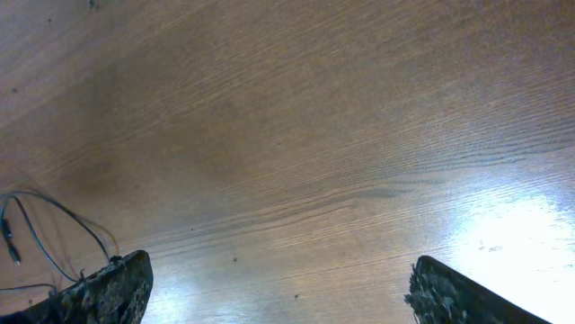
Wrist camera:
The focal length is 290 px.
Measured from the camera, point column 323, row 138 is 12.9 inches away.
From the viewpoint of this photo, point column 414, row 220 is 12.8 inches away.
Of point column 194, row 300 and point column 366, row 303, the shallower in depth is point column 366, row 303.
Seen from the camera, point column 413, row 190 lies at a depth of 12.5 inches.
